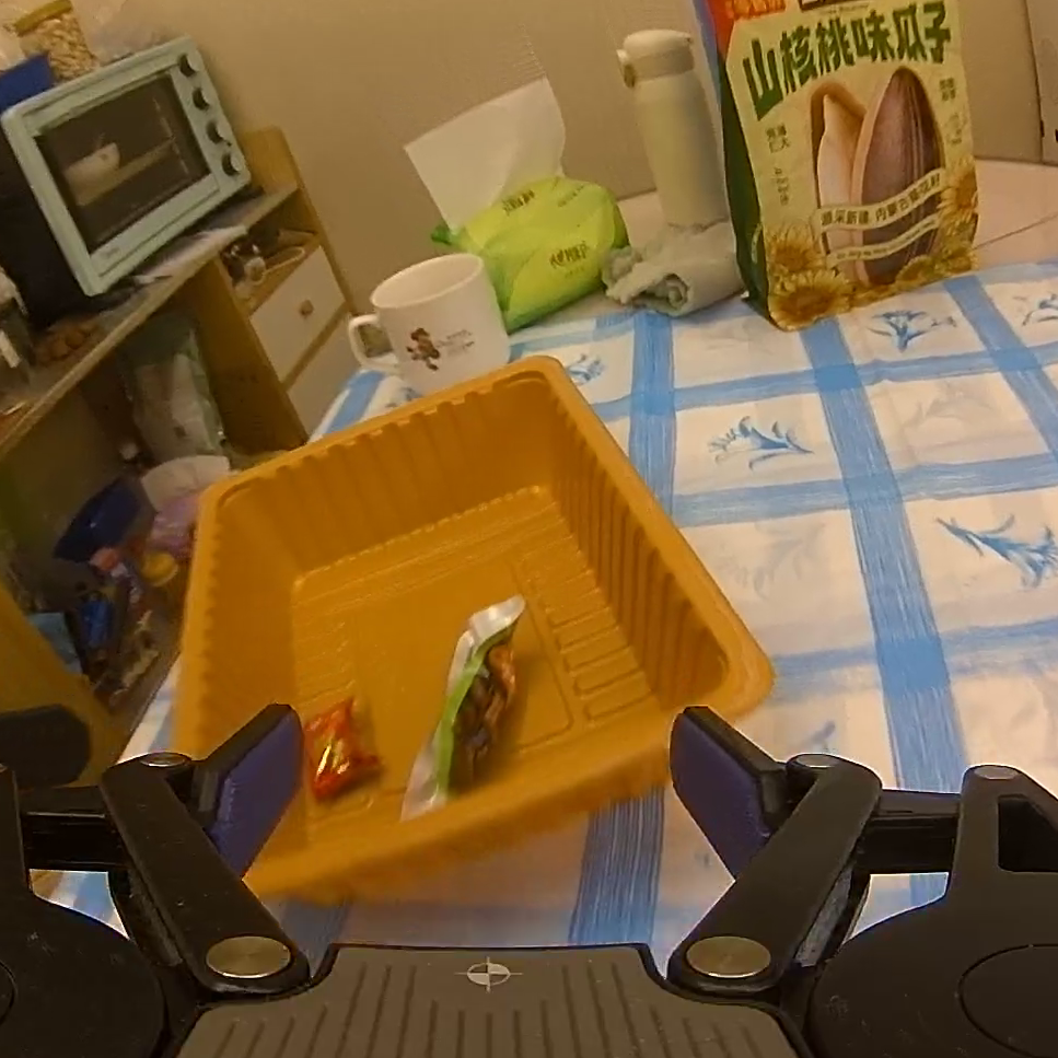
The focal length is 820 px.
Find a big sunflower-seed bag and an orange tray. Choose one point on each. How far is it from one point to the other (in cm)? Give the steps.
Big sunflower-seed bag: pixel (845, 96), depth ≈ 43.3 cm
Orange tray: pixel (346, 560), depth ≈ 47.3 cm
Difference in the image plane ≈ 42.6 cm
Depth difference = 47.3 - 43.3 = 4.0 cm
Total distance = √(difference in the image plane² + depth difference²) = √(42.6² + 4.0²) = 42.8 cm
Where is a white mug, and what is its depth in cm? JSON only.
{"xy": [437, 313], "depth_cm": 53.9}
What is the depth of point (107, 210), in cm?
101.9
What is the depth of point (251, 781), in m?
0.105
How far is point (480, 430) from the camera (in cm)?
46.0
